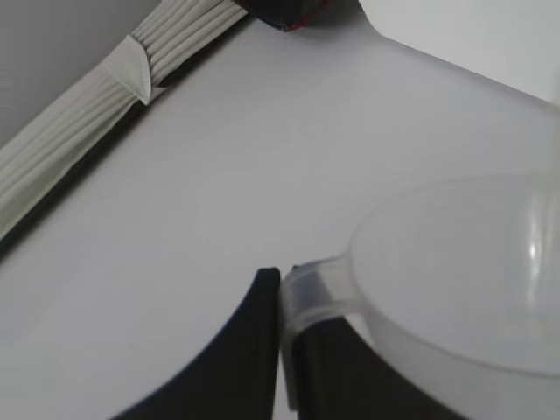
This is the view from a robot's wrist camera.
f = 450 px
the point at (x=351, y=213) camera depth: 0.47m
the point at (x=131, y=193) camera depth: 0.61m
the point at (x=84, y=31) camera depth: 0.75m
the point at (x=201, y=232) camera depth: 0.52m
